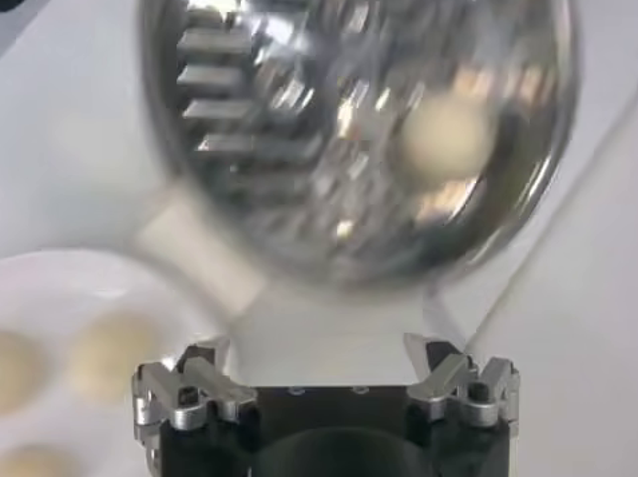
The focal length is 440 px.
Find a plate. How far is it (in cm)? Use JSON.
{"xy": [40, 293], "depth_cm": 40.7}
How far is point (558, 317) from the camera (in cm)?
58.6
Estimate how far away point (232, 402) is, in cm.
14.8
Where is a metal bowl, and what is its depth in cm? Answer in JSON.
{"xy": [289, 75], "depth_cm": 32.0}
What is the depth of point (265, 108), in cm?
31.8
